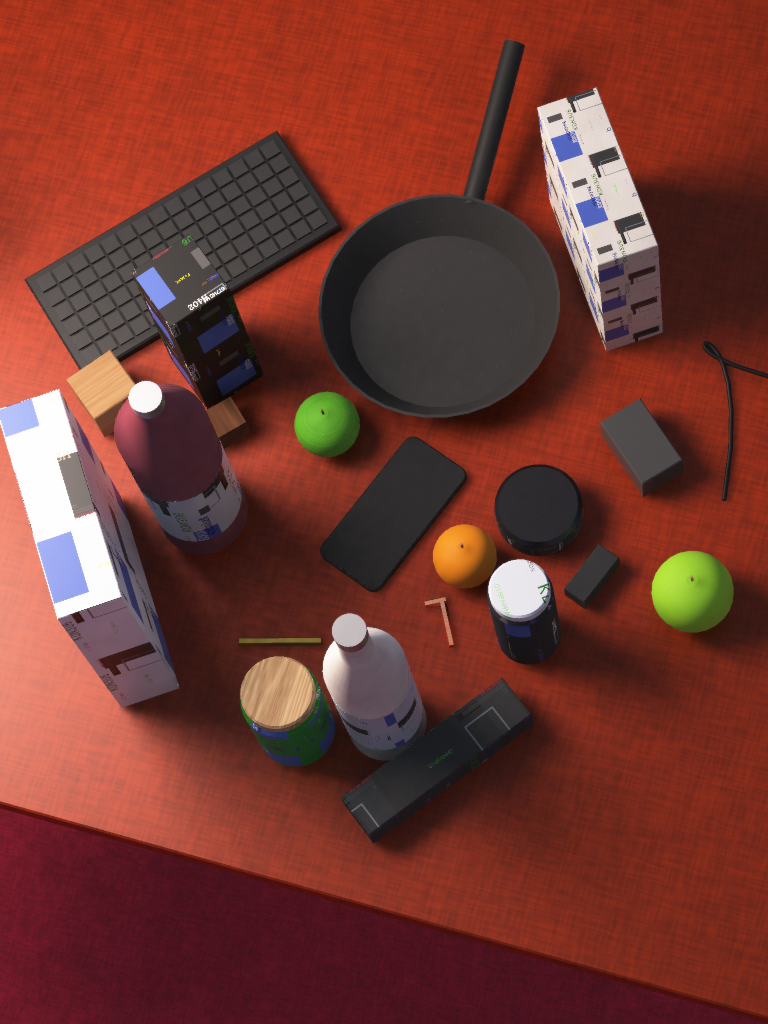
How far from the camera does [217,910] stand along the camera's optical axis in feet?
12.147

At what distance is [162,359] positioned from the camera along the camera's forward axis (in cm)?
297.5

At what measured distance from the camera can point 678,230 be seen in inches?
116.51

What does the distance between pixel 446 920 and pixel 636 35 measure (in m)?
0.939

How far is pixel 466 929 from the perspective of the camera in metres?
2.748

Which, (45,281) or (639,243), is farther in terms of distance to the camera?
(45,281)

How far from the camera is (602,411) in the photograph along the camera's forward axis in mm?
2904

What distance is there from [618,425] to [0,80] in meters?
0.771

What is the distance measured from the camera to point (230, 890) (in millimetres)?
3709

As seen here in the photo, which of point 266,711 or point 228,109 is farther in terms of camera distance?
point 228,109

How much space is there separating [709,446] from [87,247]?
0.666 metres

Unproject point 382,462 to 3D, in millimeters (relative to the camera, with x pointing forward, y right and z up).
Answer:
(2912, -1, 49)

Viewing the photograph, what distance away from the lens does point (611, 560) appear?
2.828 m

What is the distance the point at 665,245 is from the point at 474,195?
19.8cm

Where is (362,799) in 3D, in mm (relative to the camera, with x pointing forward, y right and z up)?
(2762, -20, -269)

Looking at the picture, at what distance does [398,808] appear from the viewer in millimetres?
2755
